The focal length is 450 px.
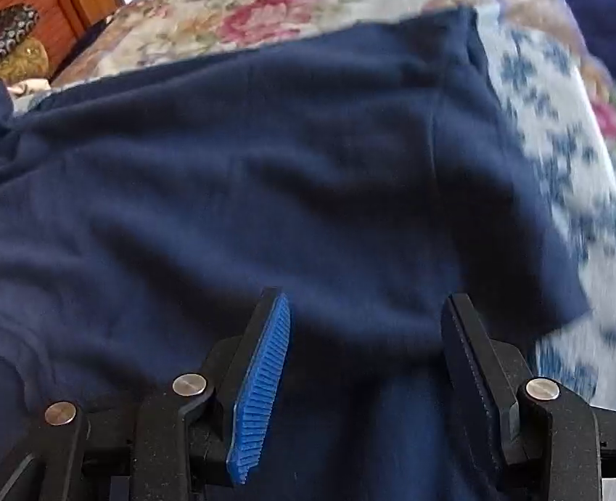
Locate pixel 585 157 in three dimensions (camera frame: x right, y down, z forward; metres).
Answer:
(0.130, -0.041, 0.177)

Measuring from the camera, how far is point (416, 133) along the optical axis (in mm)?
190

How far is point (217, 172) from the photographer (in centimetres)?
22.7

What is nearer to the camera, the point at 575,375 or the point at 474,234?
the point at 575,375

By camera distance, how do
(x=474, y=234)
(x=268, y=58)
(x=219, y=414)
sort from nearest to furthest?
(x=219, y=414) < (x=474, y=234) < (x=268, y=58)

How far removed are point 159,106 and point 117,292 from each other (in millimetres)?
129

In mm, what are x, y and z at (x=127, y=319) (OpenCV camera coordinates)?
(-83, 33, 191)

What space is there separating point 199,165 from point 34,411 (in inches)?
6.17

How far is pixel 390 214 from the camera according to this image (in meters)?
0.172

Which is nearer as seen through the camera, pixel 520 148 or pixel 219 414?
pixel 219 414

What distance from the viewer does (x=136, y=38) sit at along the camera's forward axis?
1071mm

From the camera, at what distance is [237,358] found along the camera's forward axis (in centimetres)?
9.2

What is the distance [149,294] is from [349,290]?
9.5 centimetres

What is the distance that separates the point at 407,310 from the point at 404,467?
2.06 inches

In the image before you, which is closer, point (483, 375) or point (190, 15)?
point (483, 375)

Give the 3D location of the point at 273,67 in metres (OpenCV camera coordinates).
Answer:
(-0.022, -0.108, 0.250)

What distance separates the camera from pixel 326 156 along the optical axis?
0.205 meters

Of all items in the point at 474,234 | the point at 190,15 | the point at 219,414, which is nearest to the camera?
the point at 219,414

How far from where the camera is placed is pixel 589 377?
12.7 centimetres

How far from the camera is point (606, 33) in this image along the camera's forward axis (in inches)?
24.49

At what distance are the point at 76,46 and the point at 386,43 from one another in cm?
128.5

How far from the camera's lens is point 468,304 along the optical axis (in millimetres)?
100

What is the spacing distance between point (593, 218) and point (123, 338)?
20.9 centimetres
